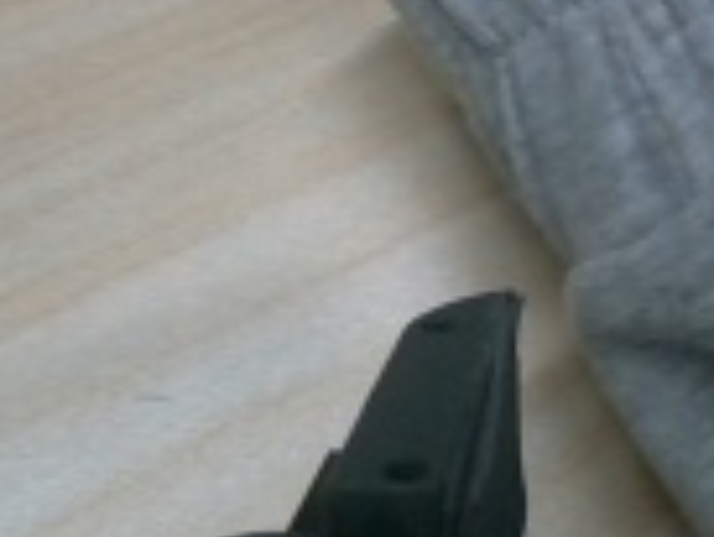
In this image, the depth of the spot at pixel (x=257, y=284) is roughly 135 mm.
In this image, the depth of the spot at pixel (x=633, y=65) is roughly 127 mm.
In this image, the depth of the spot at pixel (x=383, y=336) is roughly 134 mm.
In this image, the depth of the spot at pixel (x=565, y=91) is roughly 126 mm.
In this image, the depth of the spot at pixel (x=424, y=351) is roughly 92 mm.
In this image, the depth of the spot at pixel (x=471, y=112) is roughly 131 mm.
